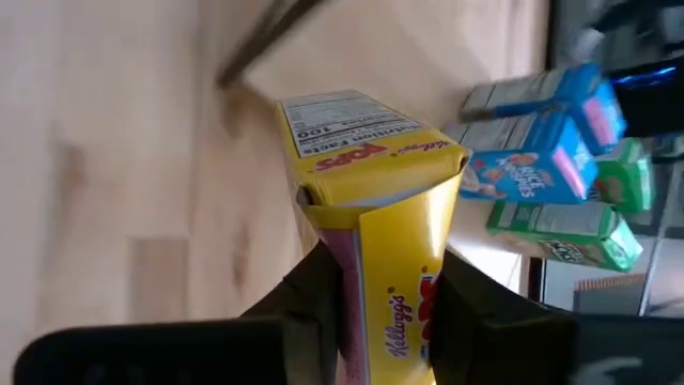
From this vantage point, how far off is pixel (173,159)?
0.266 m
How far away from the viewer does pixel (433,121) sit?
0.370 m
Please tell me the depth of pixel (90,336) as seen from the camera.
0.038 m
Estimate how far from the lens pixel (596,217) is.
0.329 m
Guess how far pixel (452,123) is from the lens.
0.387 m
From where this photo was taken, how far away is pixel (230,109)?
0.291 m
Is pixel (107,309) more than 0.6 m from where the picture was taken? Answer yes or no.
no
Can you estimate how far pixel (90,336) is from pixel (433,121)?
0.366 m
